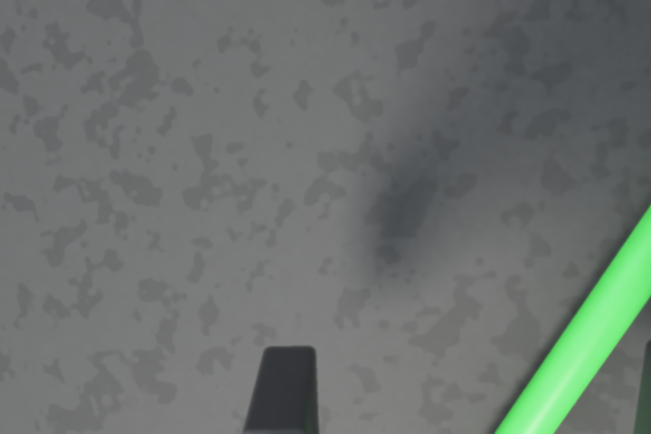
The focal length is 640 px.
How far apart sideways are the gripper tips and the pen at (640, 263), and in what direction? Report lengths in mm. Right: 29 mm
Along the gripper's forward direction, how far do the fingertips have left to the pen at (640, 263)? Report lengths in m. 0.018 m
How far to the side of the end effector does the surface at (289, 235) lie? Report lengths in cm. Left: 2.9 cm
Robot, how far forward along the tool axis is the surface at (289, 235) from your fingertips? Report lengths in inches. 1.6 in
